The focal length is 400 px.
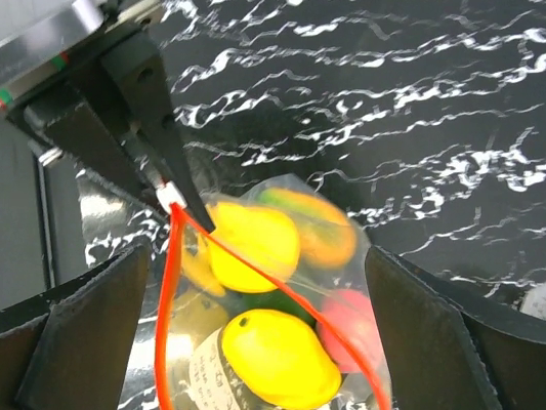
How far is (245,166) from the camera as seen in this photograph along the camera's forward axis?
0.440 meters

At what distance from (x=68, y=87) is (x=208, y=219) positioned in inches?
4.24

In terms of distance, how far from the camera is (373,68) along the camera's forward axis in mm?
496

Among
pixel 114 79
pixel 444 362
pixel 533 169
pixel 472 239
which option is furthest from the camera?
pixel 533 169

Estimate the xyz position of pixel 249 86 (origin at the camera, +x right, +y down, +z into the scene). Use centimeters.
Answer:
(-2.8, -13.7, 46.4)

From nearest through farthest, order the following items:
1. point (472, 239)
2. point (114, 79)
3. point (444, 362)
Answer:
1. point (444, 362)
2. point (114, 79)
3. point (472, 239)

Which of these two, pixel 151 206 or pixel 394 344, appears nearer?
pixel 394 344

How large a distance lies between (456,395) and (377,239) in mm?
370

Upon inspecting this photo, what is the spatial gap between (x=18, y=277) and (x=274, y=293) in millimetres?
251

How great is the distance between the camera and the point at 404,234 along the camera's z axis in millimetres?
451

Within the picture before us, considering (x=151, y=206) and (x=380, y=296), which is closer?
(x=380, y=296)

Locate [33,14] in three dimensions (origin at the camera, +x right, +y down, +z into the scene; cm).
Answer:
(-6.0, -4.8, 9.8)

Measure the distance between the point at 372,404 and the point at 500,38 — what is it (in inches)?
19.19

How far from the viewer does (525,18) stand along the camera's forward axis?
1.813 ft

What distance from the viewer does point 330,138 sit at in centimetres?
46.4

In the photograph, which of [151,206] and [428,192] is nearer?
[151,206]

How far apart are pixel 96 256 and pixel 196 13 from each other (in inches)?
12.00

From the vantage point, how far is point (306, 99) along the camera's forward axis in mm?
471

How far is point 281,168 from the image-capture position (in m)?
0.446

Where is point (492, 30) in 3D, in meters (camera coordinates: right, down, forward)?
(0.293, -0.234, 0.539)

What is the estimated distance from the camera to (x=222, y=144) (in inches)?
17.43

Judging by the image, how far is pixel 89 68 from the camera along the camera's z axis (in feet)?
0.502

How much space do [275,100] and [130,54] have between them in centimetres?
32.2
